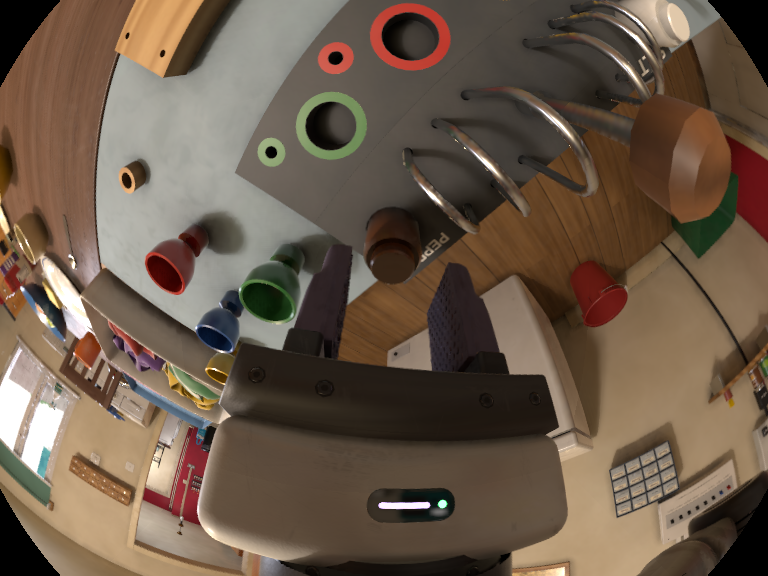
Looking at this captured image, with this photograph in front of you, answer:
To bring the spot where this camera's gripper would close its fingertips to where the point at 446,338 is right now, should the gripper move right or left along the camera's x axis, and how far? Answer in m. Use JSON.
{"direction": "right", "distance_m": 0.021}

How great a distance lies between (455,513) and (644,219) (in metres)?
1.66

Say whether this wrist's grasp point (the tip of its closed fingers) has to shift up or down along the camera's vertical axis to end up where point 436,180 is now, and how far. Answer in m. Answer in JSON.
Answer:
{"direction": "up", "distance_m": 0.062}

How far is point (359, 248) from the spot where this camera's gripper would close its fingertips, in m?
0.06

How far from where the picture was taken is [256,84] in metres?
0.12

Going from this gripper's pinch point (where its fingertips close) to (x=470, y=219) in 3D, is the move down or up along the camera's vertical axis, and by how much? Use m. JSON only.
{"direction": "up", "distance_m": 0.037}

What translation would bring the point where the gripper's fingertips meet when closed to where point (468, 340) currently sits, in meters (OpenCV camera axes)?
(0.025, 0.021, -0.044)

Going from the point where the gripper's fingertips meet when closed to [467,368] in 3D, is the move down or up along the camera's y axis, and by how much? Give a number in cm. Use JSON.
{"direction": "down", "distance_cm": 3.1}

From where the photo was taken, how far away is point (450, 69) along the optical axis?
99mm

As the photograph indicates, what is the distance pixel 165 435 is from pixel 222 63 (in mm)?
3686

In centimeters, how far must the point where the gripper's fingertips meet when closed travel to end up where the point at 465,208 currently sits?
6.8

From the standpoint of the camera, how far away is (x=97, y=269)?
25.3 centimetres

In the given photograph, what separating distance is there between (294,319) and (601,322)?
1487 mm

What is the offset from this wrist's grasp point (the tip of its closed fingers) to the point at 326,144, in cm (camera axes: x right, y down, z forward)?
(-4.1, -8.6, 1.1)

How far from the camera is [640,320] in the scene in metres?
0.93

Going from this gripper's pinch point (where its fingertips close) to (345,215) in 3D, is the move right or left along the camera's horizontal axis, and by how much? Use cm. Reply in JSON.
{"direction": "left", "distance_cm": 3.0}

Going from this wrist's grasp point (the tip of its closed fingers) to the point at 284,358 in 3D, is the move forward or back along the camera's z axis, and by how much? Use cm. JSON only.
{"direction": "back", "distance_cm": 6.8}

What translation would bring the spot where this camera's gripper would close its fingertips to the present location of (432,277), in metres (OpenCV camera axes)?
(0.224, -0.047, 1.089)

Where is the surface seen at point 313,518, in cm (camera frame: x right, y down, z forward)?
(-1.4, 4.6, 3.6)

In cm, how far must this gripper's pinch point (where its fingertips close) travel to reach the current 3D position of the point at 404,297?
119.1
